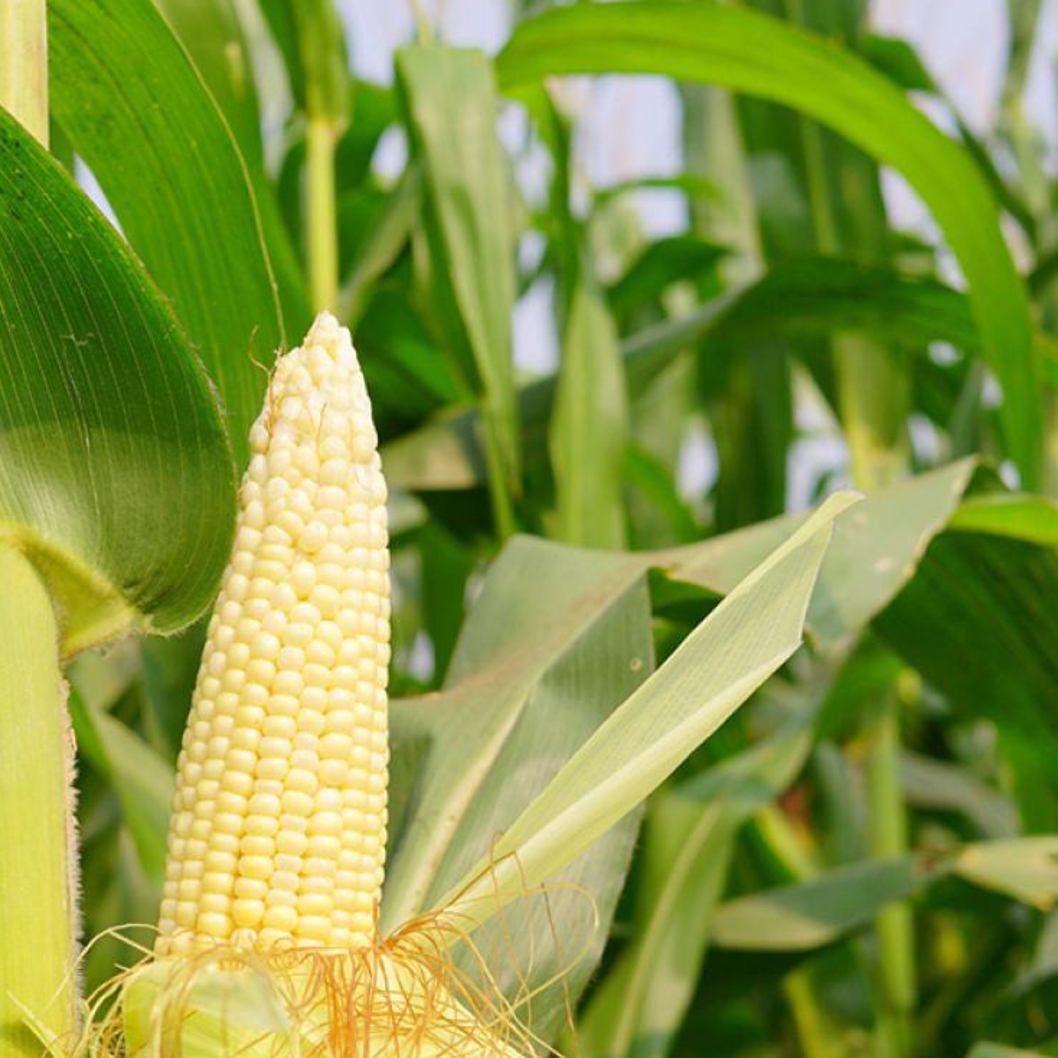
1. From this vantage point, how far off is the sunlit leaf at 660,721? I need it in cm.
57.7 centimetres
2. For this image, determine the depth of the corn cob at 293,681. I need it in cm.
58.9 centimetres
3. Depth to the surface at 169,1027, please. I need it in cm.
54.3 centimetres
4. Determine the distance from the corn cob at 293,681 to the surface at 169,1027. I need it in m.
0.093 metres
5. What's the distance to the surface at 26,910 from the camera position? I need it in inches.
22.2 inches
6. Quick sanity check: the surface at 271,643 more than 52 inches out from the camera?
No
